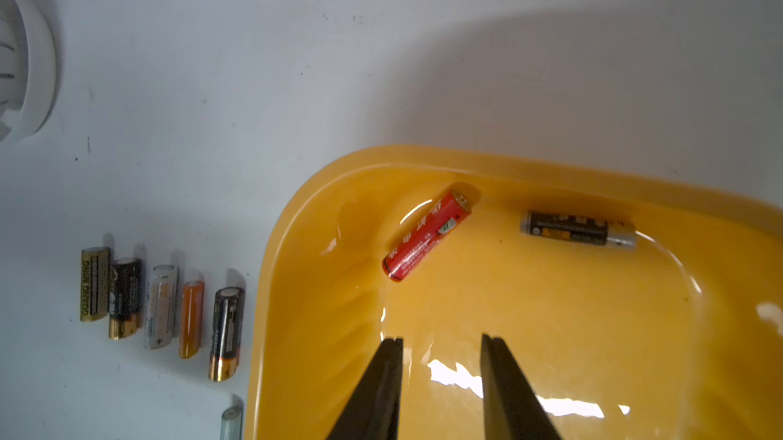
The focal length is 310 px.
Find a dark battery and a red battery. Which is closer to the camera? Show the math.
Dark battery: at (230, 297), depth ≈ 17.9 cm
Red battery: at (448, 211), depth ≈ 13.6 cm
Comparison: 13.6 < 17.9
Closer: red battery
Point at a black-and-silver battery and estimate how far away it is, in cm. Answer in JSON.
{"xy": [547, 225], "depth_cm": 12.6}
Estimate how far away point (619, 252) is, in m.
0.124
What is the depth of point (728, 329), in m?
0.113
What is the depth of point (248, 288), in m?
0.185
